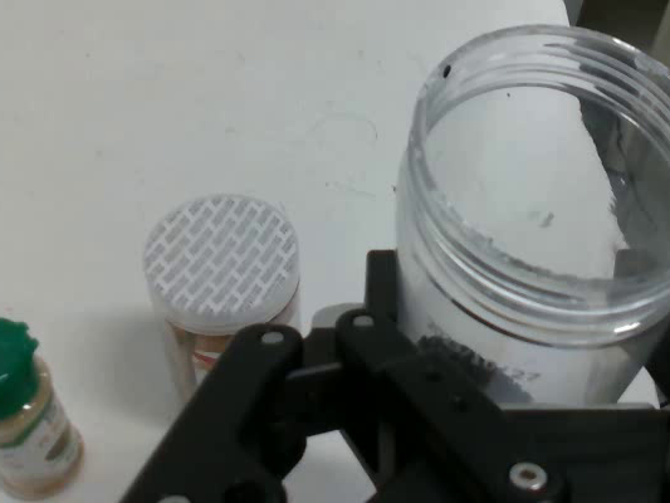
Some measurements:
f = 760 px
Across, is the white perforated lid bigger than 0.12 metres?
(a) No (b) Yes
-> a
